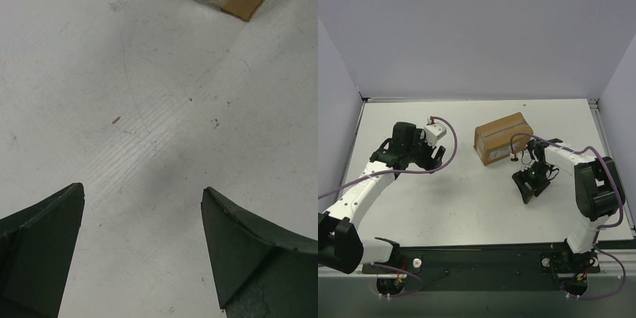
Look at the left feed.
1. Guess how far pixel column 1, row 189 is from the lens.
Looks like 30.5 centimeters.
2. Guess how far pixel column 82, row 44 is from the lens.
Looks like 29.5 centimeters.
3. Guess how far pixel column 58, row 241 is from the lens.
Looks like 11.0 centimeters.
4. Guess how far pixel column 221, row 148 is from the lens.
Looks like 29.4 centimeters.
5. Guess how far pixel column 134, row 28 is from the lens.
Looks like 29.3 centimeters.
